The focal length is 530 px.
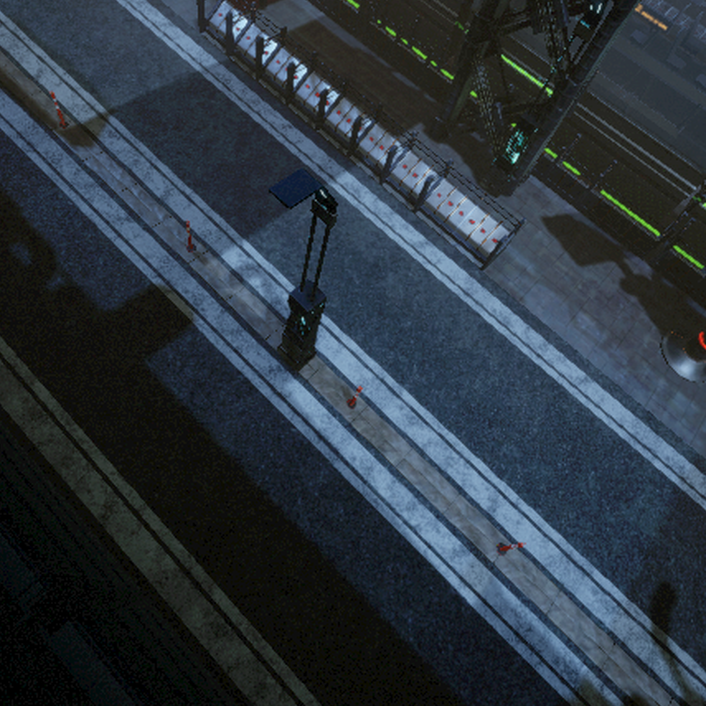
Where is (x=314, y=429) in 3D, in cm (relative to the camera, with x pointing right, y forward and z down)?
(-75, 1065, 148)

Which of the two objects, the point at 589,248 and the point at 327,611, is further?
the point at 589,248

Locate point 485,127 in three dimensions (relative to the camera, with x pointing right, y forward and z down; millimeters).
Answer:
(3483, 13265, -5906)

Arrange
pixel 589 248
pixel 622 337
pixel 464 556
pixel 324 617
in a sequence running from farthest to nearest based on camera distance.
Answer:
pixel 589 248
pixel 622 337
pixel 464 556
pixel 324 617

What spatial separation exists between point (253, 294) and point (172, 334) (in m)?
1.88

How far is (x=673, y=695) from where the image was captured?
9.85m

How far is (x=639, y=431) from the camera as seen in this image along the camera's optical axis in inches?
470

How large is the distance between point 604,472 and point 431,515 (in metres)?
4.03

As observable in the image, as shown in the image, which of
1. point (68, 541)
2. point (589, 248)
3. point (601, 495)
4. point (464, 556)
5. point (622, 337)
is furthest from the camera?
point (589, 248)

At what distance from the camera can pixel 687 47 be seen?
1284cm

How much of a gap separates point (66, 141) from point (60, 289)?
4132mm

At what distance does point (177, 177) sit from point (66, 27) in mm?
6056

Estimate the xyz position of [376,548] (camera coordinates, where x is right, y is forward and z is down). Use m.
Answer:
(0.46, 9.95, 3.53)

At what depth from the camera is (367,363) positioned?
11447mm

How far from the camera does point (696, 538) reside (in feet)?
36.5

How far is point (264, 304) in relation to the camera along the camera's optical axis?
38.1 ft

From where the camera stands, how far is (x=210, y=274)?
11.6 metres

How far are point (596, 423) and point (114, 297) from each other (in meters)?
10.8

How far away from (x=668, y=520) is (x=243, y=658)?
8.78m

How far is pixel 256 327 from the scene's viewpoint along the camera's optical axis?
1131cm

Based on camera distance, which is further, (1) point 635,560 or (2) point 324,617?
(1) point 635,560

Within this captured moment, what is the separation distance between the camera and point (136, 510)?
9520mm

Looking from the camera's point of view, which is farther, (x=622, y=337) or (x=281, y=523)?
(x=622, y=337)
